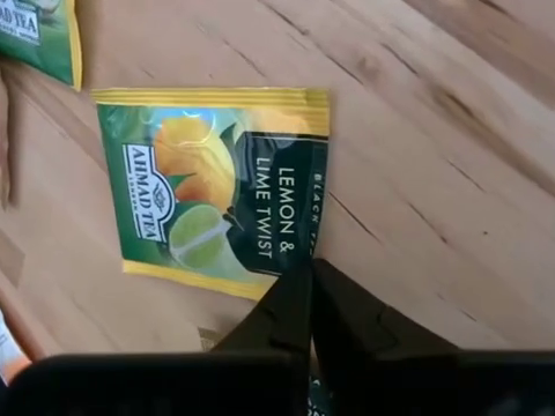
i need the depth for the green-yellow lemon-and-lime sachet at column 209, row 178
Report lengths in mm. approx. 111mm
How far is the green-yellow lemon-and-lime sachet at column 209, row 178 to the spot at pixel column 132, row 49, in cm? approx. 4.3cm
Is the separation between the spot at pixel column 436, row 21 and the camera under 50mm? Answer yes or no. no
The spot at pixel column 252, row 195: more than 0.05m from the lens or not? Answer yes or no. yes
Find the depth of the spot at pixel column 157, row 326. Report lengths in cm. approx. 14.8cm
